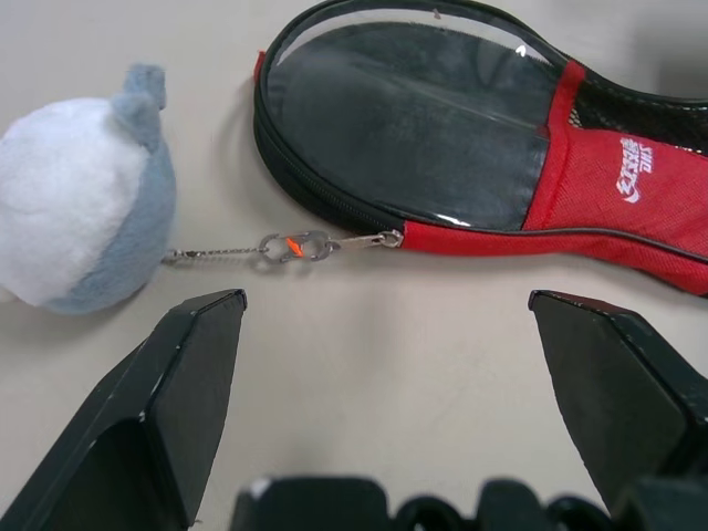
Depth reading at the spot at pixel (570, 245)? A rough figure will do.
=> 20 centimetres
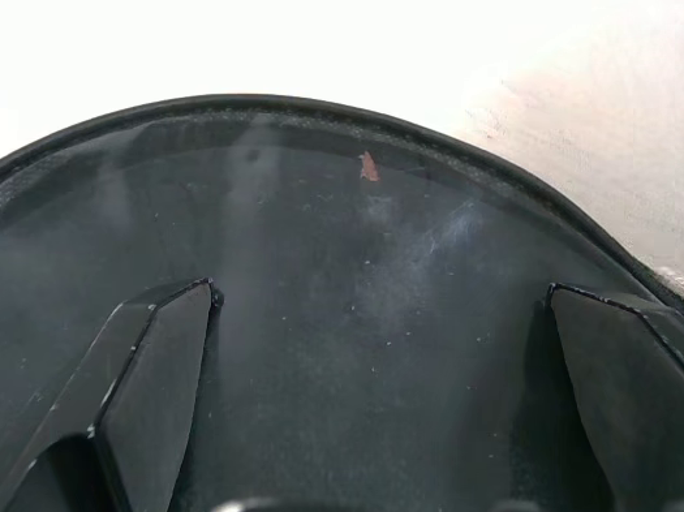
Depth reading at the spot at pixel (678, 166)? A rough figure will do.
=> 14 centimetres
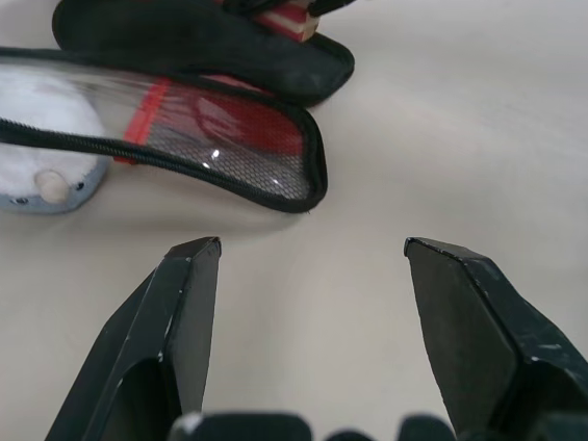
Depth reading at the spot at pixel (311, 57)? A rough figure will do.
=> 33 centimetres
